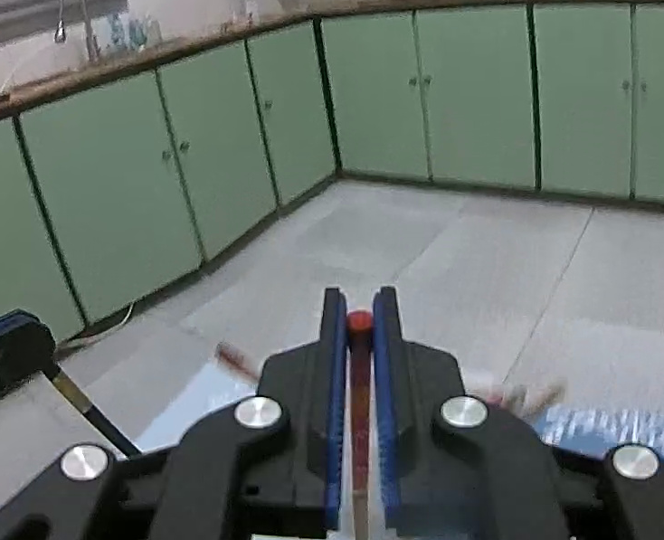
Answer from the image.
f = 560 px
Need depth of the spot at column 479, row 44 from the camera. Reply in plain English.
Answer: The spot at column 479, row 44 appears at a camera distance of 6.0 feet.
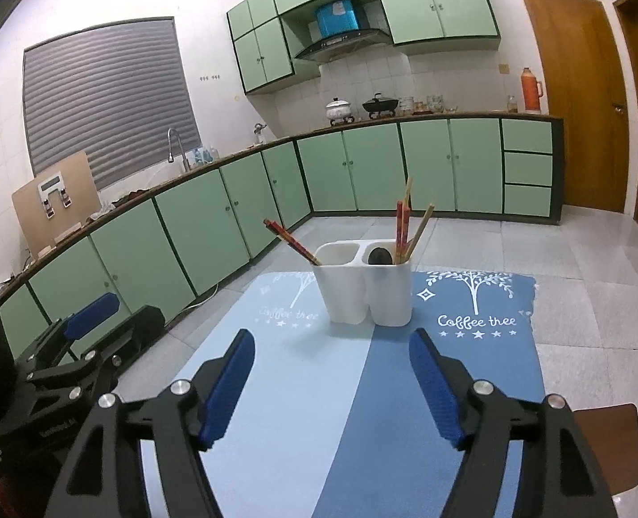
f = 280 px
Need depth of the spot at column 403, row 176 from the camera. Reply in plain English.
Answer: The spot at column 403, row 176 appears at a camera distance of 6.3 feet.
